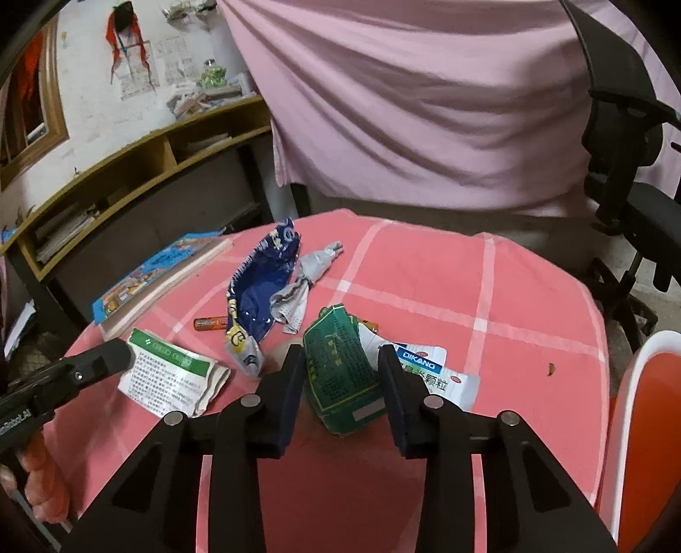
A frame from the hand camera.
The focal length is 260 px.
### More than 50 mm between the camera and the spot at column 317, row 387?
yes

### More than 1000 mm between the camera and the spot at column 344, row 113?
no

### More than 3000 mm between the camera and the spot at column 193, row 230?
no

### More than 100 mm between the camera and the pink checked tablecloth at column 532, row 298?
yes

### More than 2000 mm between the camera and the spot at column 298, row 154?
no

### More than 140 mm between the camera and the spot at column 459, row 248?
yes

